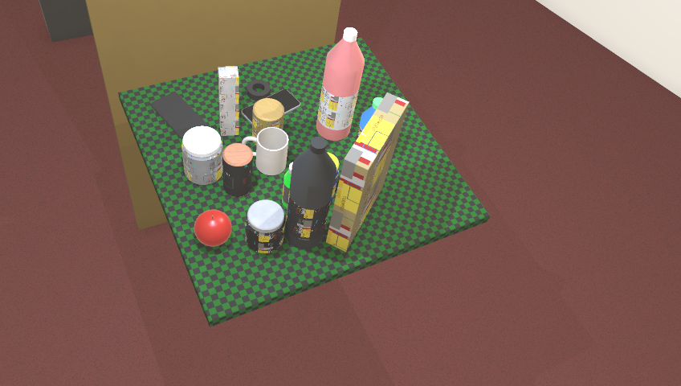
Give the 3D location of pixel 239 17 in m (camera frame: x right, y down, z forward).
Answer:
(-0.289, -0.502, 1.783)

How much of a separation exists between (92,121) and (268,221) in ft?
5.427

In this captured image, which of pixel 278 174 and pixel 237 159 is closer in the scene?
pixel 237 159

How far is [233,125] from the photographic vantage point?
4.976 feet

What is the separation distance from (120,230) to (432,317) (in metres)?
1.211

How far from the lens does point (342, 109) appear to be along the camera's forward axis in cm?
149.3

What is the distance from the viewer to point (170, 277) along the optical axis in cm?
225.8

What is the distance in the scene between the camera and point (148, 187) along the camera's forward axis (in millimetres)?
2186

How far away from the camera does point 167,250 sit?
2322 millimetres

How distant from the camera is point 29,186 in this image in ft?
7.895

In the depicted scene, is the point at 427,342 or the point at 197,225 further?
the point at 427,342

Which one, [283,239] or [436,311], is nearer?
[283,239]

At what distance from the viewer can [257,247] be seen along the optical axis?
133.8 cm

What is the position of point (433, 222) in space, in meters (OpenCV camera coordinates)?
(0.219, 0.069, 1.472)

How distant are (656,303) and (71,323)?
2.196 m

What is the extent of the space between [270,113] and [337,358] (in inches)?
41.22

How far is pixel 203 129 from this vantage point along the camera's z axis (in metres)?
1.398
